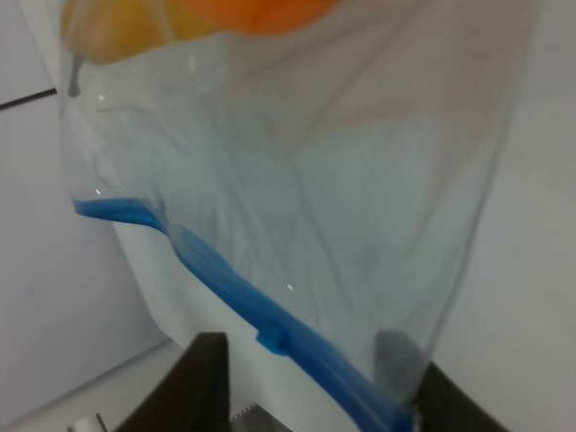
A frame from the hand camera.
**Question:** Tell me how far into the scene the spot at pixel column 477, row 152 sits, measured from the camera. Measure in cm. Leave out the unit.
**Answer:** 17.5

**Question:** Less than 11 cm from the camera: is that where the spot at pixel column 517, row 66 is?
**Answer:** no

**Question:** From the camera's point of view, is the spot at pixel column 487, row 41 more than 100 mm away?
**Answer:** yes

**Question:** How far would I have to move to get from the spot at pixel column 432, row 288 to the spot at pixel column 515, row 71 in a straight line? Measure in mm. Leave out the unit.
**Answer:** 97

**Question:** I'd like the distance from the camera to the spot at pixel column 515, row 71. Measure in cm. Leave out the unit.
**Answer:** 15.1

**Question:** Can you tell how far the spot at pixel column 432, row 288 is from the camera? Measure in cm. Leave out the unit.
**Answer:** 22.4

